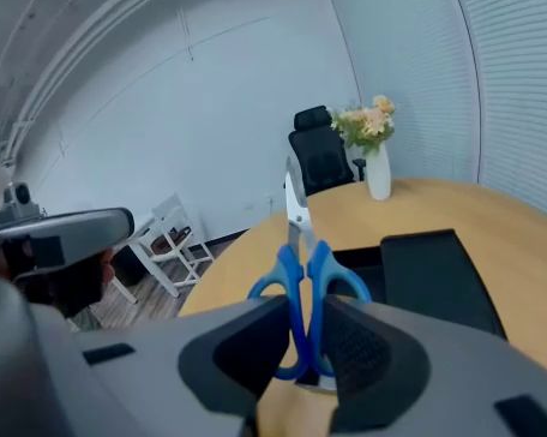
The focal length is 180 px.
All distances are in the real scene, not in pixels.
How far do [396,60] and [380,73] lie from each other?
210 mm

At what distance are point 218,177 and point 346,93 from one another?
1.591 m

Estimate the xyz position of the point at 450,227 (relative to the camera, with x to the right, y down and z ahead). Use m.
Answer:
(0.419, 0.029, 0.308)

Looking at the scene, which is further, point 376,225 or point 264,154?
point 264,154

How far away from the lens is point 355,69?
1.113 meters

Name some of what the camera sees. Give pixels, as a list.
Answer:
- blue-handled steel scissors [302, 267]

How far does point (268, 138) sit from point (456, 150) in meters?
1.584

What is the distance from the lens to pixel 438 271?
19.4 cm

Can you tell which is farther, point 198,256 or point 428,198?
point 198,256

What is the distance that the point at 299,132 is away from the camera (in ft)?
5.181

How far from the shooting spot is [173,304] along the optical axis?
165.4 centimetres

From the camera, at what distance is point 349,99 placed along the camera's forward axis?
1431 millimetres

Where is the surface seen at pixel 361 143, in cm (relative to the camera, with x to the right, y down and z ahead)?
(24.5, -21.3, 44.2)

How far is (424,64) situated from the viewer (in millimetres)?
478

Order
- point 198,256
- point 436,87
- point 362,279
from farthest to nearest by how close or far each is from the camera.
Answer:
point 198,256 → point 436,87 → point 362,279

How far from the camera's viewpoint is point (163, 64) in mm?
1402

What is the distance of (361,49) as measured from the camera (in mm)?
898

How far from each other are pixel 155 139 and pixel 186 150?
41.0 cm
